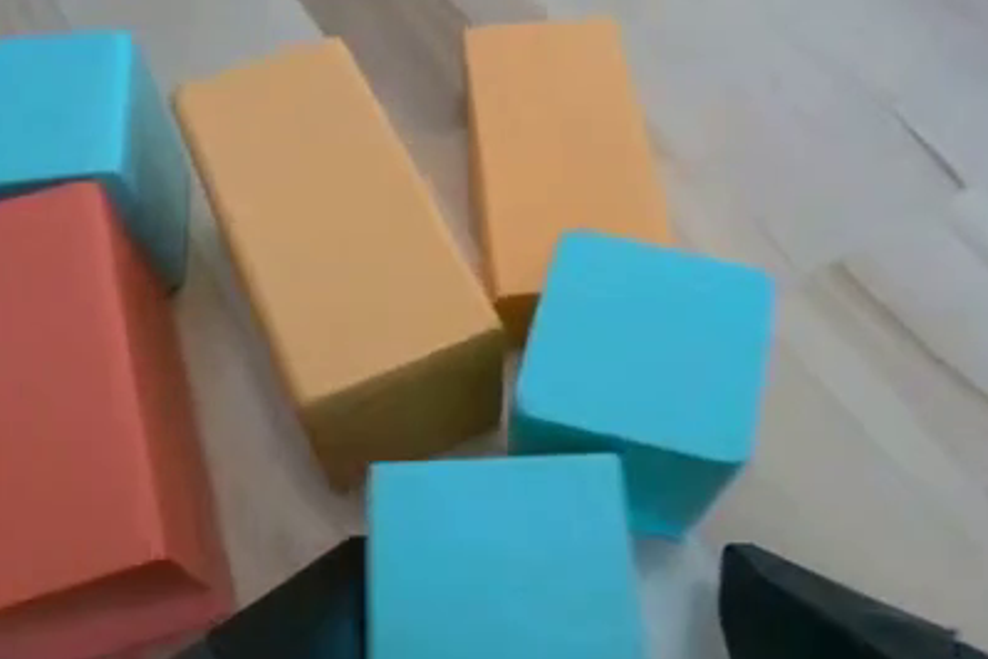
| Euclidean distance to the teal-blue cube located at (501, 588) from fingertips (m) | 0.025 |
